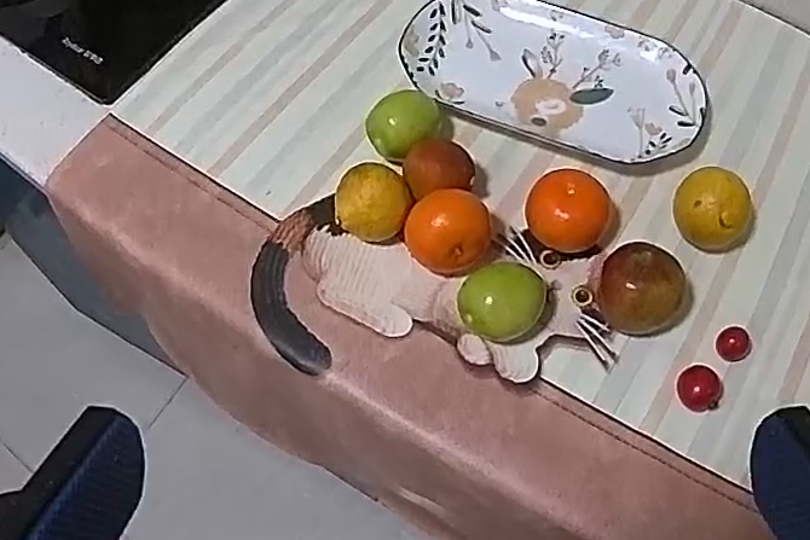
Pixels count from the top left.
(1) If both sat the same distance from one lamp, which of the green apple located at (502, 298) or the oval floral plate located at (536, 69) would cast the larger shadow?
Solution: The oval floral plate.
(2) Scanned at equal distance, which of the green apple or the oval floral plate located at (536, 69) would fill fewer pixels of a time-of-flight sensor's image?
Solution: The green apple.
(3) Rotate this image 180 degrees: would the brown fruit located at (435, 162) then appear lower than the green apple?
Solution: Yes.
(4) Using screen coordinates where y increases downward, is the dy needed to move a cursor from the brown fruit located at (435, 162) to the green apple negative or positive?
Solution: Positive.
